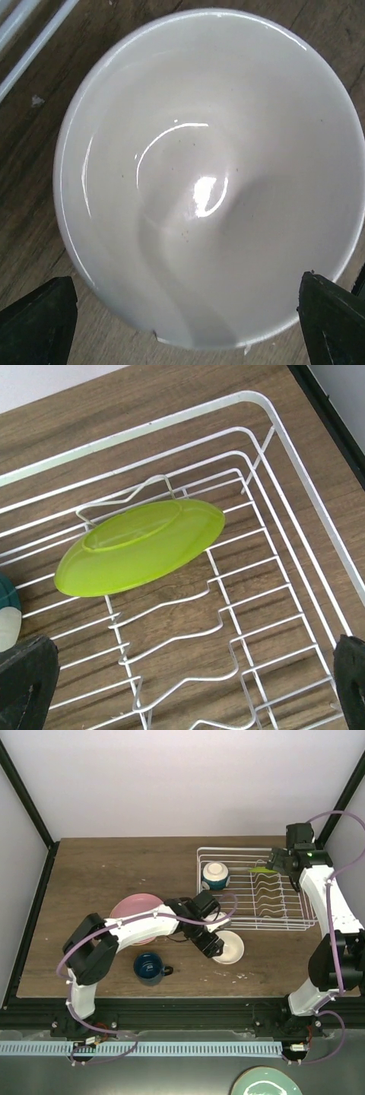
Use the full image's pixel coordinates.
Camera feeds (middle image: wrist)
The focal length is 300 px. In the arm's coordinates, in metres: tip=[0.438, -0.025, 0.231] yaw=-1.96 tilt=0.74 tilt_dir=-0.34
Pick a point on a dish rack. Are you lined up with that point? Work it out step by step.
Dish rack: pixel (177, 420)
Going straight down, the gripper lands at: (205, 643)
Error right in the picture ≈ -0.019 m
Error up in the picture ≈ 0.170 m
Picture right, in the arm's axes = (cos(yaw), sin(yaw)) = (cos(-1.96), sin(-1.96)) = (-0.379, -0.925)
Picture up, in the arm's axes = (-sin(yaw), cos(yaw)) = (0.925, -0.379)
Move = error right × picture right + error up × picture up = -0.019 × (-0.379, -0.925) + 0.170 × (0.925, -0.379) = (0.164, -0.047) m
New position = tip + move = (0.438, -0.025) + (0.164, -0.047) = (0.602, -0.072) m
Distance to move = √(0.164² + (-0.047)²) = 0.171 m
Lined up (within 0.02 m)? 0.171 ≥ 0.02, so no
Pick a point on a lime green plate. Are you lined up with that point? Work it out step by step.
Lime green plate: pixel (139, 547)
Going straight down, the gripper lands at: (205, 643)
Error right in the picture ≈ -0.043 m
Error up in the picture ≈ 0.066 m
Picture right, in the arm's axes = (cos(yaw), sin(yaw)) = (cos(-1.96), sin(-1.96)) = (-0.379, -0.925)
Picture up, in the arm's axes = (-sin(yaw), cos(yaw)) = (0.925, -0.379)
Move = error right × picture right + error up × picture up = -0.043 × (-0.379, -0.925) + 0.066 × (0.925, -0.379) = (0.077, 0.015) m
New position = tip + move = (0.438, -0.025) + (0.077, 0.015) = (0.515, -0.010) m
Distance to move = √(0.077² + 0.015²) = 0.078 m
Lined up (within 0.02 m)? 0.078 ≥ 0.02, so no
